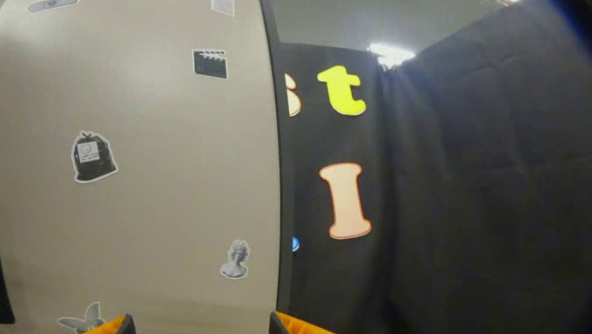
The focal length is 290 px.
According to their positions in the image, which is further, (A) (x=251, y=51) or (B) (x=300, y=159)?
(B) (x=300, y=159)

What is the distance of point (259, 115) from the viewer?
31.9 centimetres

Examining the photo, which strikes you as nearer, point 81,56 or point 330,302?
point 81,56

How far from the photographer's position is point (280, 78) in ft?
1.155

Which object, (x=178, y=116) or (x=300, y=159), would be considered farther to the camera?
(x=300, y=159)

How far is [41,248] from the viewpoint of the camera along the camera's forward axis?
0.131 metres

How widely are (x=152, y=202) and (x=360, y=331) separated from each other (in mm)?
971

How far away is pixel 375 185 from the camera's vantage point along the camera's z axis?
103.7 cm

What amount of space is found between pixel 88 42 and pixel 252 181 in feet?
0.765

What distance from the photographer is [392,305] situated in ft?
2.861

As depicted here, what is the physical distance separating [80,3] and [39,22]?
0.163 feet

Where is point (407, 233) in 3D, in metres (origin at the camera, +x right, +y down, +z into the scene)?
(0.431, 0.252, 0.953)

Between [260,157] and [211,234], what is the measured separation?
0.111m

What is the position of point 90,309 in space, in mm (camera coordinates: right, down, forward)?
(-157, 132, 151)

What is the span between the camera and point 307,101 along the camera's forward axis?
1095 mm

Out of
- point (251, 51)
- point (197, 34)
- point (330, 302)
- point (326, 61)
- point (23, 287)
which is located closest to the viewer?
point (23, 287)

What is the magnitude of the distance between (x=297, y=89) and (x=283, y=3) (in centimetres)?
60.9

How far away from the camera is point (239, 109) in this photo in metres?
0.298

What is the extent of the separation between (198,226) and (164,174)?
0.211 ft

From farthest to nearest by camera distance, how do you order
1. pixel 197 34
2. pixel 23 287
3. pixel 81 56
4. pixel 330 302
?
pixel 330 302 → pixel 197 34 → pixel 81 56 → pixel 23 287

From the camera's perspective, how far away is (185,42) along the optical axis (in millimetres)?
256

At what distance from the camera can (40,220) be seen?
13.5 centimetres

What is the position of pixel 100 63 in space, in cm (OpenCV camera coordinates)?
(-16.0, -11.2, 18.6)
